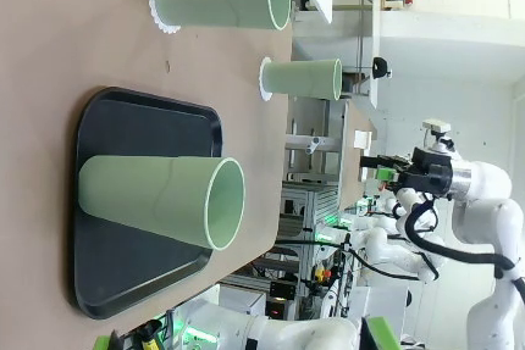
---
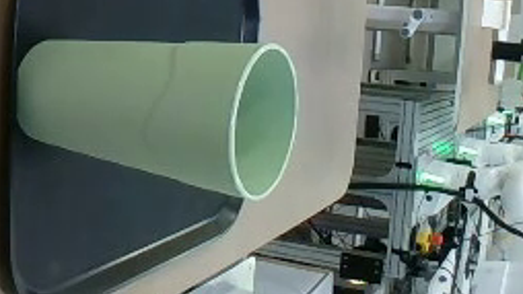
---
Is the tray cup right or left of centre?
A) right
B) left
B) left
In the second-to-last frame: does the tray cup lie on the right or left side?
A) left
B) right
A) left
